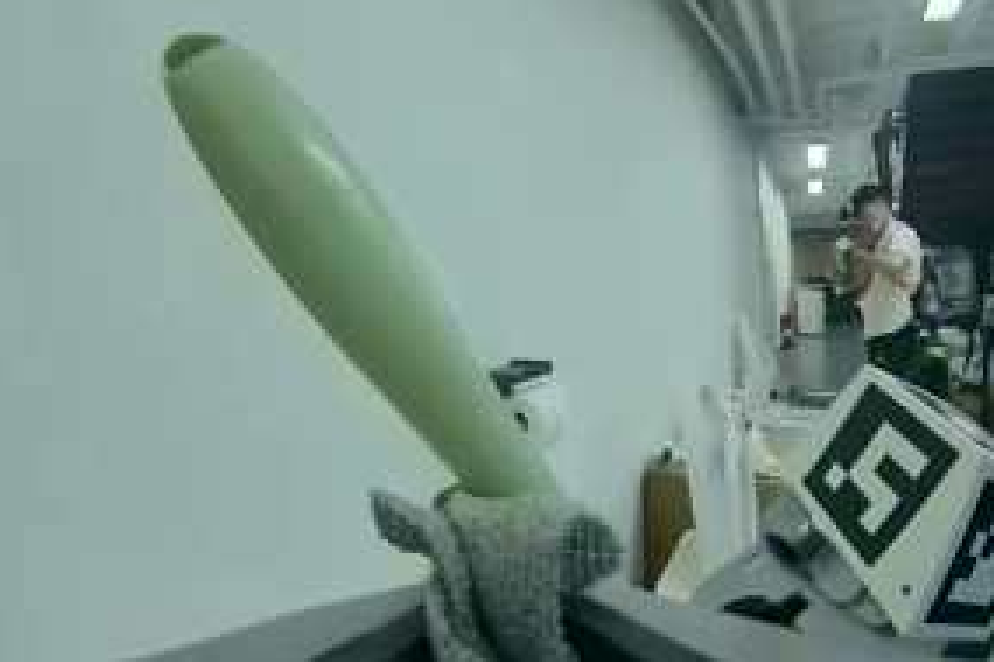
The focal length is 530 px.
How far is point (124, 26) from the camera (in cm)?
42.8
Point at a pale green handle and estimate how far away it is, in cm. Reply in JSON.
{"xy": [285, 176], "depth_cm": 8.2}
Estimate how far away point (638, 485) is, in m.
1.592
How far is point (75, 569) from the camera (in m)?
0.381
